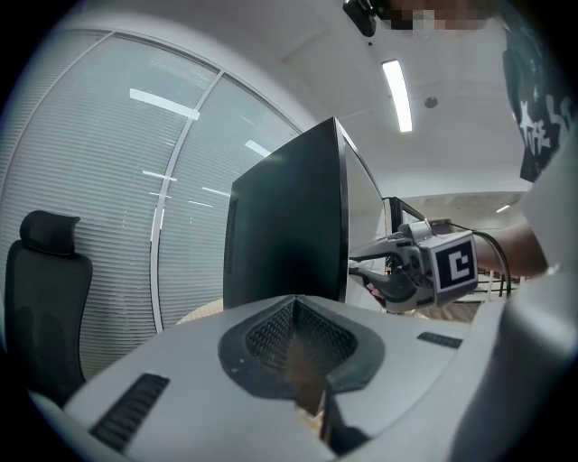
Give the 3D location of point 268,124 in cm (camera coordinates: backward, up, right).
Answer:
(-107.2, 99.4, -20.2)

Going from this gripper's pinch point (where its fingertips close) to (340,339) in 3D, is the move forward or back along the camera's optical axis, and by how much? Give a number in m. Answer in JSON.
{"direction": "back", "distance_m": 0.047}

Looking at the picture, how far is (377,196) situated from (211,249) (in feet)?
2.74

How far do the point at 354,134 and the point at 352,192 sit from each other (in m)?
3.10

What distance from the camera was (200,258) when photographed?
677 millimetres

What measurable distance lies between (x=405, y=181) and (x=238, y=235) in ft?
11.26

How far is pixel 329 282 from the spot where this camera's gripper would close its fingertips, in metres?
0.05

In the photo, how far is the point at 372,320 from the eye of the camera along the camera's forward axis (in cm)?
6.3

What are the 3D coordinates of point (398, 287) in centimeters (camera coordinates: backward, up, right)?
(-15.8, -8.2, 15.6)

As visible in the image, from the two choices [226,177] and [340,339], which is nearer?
[340,339]

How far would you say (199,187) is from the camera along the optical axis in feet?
2.20

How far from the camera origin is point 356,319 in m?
0.07

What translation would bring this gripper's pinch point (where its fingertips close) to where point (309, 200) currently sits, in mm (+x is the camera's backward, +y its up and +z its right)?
(-64, 92, 16)

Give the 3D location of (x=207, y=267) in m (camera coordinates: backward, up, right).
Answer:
(-0.702, -0.212, -0.478)

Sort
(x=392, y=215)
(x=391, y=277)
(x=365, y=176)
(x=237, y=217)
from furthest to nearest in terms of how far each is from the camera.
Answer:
(x=392, y=215) → (x=237, y=217) → (x=365, y=176) → (x=391, y=277)

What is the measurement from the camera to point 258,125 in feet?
3.24

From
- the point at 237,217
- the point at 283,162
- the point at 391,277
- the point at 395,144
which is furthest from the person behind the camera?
the point at 395,144

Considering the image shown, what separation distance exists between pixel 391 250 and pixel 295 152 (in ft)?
0.72

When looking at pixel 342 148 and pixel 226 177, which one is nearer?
pixel 342 148

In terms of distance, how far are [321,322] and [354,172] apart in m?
0.28

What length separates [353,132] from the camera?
92.91 inches

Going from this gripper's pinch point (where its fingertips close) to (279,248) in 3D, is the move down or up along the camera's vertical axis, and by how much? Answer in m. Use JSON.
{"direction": "up", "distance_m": 0.027}

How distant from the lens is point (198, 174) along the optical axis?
663 mm

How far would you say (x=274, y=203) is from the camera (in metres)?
0.23

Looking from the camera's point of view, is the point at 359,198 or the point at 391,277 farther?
the point at 359,198

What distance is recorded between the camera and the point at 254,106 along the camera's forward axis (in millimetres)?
943
